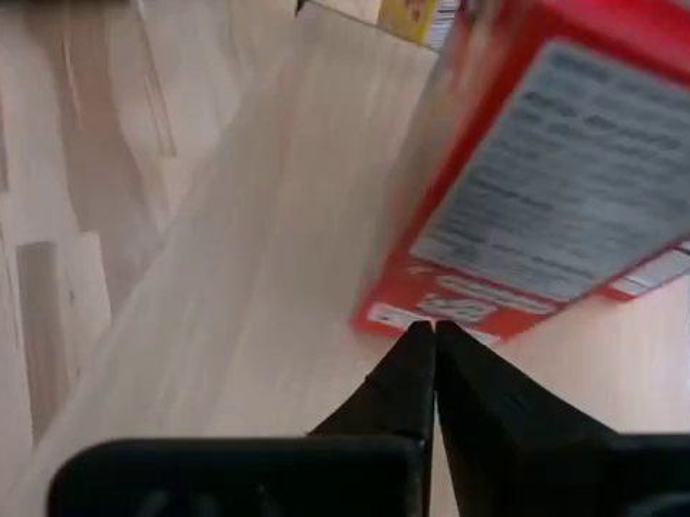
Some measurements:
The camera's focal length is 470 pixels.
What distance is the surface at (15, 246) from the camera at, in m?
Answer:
0.299 meters
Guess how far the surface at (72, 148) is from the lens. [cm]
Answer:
33.1 centimeters
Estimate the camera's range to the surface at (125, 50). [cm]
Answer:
37.2 centimeters
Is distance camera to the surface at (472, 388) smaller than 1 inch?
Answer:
nope
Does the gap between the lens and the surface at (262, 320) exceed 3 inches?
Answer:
yep
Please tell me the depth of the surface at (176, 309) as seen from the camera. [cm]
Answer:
15.0 centimeters
